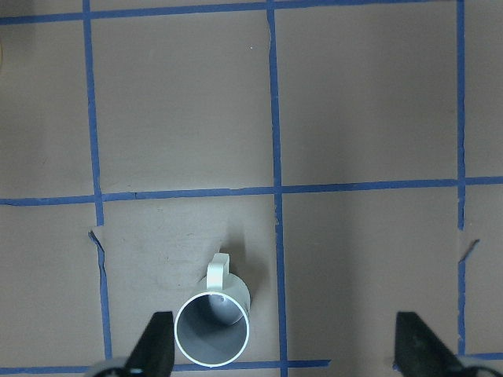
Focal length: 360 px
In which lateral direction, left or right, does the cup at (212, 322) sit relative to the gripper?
Left
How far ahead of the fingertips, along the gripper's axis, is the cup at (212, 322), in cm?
Approximately 30.4 centimeters
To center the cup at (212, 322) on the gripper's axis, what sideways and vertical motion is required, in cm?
Left: 6.9 centimeters, then down: 15.3 centimeters
